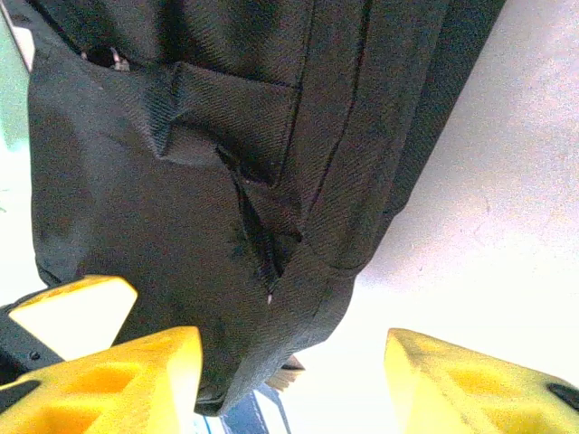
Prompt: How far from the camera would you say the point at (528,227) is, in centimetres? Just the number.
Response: 11.8

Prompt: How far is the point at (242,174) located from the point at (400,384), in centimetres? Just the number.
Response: 9.9

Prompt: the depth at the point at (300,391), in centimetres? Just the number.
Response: 23.5

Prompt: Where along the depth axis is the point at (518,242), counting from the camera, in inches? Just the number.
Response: 4.8

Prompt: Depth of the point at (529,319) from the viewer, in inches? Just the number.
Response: 5.0

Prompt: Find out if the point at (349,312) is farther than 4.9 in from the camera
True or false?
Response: True

